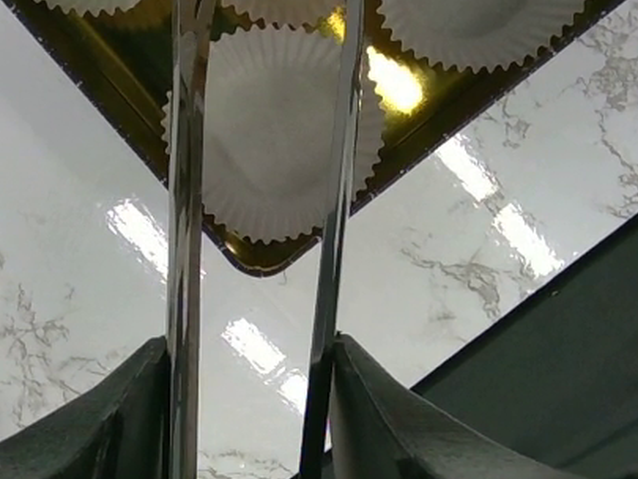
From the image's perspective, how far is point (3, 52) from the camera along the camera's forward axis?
9.30 inches

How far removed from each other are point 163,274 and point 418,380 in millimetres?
123

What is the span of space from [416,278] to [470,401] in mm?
63

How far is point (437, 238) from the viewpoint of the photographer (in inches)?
10.49

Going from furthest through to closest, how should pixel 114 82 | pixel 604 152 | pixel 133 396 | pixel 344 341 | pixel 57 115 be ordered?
pixel 604 152 → pixel 57 115 → pixel 114 82 → pixel 344 341 → pixel 133 396

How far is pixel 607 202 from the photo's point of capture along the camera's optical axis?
26.8 cm

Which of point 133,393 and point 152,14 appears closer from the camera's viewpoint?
point 133,393

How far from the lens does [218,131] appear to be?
223mm

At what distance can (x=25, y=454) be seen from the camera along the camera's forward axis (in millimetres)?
75

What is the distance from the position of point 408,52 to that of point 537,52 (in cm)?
4.2

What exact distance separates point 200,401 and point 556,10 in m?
0.21

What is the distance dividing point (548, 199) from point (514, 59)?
7.2 centimetres

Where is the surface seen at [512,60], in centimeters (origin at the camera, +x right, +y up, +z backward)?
(6.4, 6.0, -21.8)

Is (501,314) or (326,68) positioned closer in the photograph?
(326,68)

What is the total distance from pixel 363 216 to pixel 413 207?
0.02m

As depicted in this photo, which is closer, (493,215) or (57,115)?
(57,115)

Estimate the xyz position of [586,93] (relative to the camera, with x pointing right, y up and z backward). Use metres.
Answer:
(0.105, 0.057, -0.258)

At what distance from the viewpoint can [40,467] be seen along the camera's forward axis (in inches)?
2.75

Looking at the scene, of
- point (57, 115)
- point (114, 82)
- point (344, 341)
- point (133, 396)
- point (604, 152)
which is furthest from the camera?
point (604, 152)

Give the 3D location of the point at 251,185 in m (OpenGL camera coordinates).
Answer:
(-0.025, 0.020, -0.225)

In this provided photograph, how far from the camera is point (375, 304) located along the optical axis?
27.1 cm

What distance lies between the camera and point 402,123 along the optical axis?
0.22 meters

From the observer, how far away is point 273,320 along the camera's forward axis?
269mm
